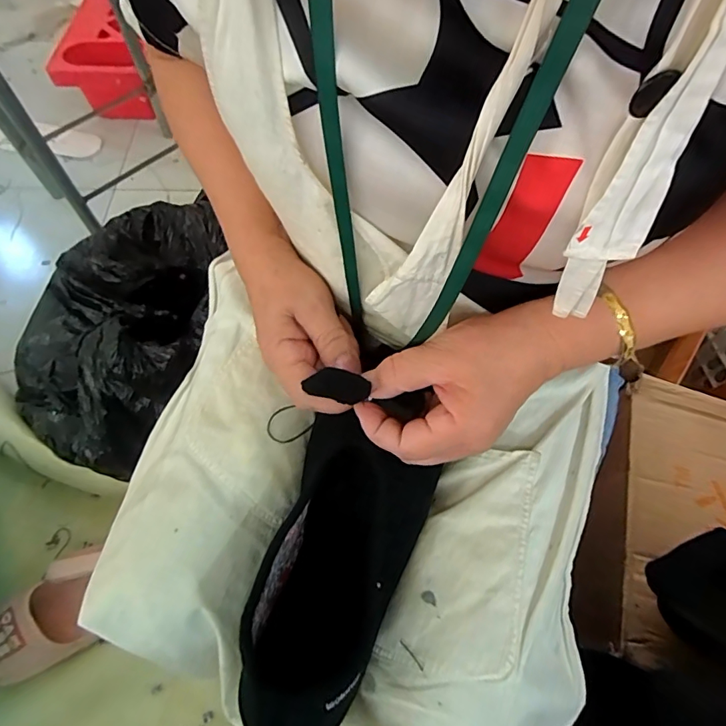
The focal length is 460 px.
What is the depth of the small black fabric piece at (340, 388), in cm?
26.8
